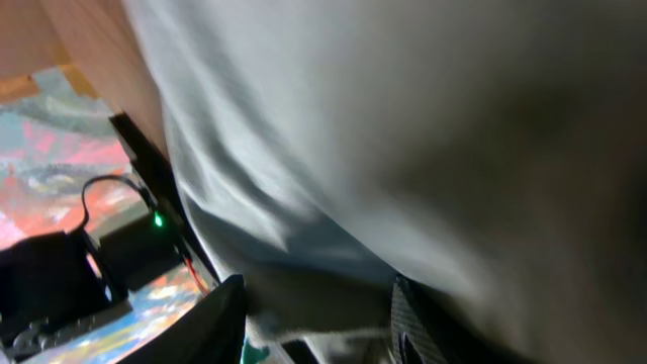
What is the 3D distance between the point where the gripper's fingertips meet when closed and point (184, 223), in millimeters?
244

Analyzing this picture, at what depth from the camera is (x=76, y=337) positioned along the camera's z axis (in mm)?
257

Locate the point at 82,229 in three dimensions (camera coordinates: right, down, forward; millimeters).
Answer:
(-223, 45, 305)

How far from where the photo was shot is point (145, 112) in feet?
1.047

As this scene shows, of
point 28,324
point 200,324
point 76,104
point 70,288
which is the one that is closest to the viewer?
point 200,324

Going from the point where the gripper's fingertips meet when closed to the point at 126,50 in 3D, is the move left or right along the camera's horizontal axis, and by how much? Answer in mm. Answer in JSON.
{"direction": "left", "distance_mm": 150}

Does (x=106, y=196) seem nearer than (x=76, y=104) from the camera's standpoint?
No

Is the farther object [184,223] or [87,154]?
[87,154]

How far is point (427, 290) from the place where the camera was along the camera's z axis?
8.9cm

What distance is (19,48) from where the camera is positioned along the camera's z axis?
0.614 meters

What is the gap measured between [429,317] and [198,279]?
278 millimetres

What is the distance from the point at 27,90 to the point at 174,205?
1.962 ft

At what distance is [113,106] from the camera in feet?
1.579

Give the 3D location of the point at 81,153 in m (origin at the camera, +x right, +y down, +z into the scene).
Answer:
(-0.581, -0.067, 0.790)

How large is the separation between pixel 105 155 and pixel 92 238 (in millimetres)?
636

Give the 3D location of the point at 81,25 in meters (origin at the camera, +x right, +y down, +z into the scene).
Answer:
(-0.266, -0.172, 0.362)

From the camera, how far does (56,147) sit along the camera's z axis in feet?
2.457

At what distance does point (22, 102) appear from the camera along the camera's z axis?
663mm

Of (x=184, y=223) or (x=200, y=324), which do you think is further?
(x=184, y=223)

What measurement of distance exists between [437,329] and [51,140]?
3.051ft

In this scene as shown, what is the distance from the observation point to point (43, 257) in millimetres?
274

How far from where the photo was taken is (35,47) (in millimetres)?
627

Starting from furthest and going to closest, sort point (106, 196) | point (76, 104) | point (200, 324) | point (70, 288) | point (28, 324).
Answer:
1. point (106, 196)
2. point (76, 104)
3. point (70, 288)
4. point (28, 324)
5. point (200, 324)

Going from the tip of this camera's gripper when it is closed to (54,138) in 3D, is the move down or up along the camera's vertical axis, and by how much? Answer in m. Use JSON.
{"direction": "up", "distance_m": 0.131}

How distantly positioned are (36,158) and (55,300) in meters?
0.662

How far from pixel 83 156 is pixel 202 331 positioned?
928mm

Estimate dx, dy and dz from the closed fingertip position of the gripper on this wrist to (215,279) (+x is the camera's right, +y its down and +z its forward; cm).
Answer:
(-8.3, 4.3, 16.4)
